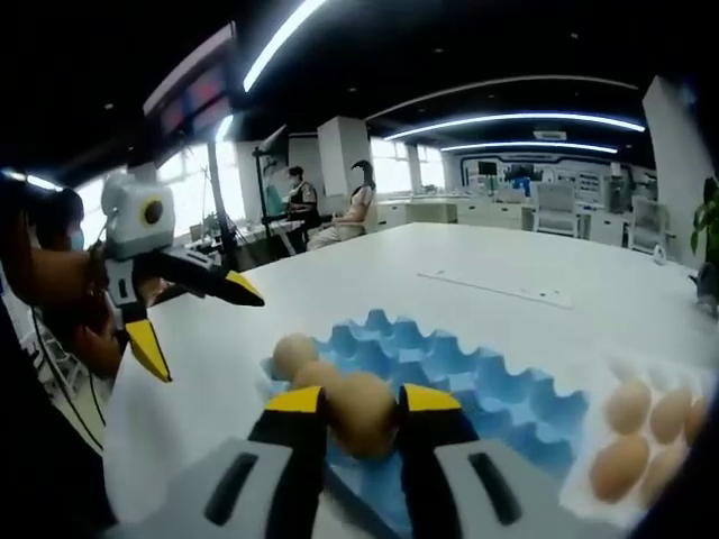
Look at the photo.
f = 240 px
### Could you work out the distance between the brown egg at (360, 411) and the blue egg tray at (472, 382)?
About 7.8 centimetres

### Is the spot at (495, 303) at less than 20 centimetres from the camera? (yes/no)
No

### Need depth of the brown egg at (360, 411) from the camera.
About 10.0 centimetres

### camera to the blue egg tray at (472, 382) distance pls
About 13.0 centimetres

### Give an estimate of the distance between the spot at (520, 332) and the spot at (300, 320).
About 28.4 centimetres

### i need the depth for the spot at (520, 332)
About 21.7 centimetres

### I'm wondering how far the spot at (337, 151) is from the spot at (398, 151).
About 220.9 centimetres

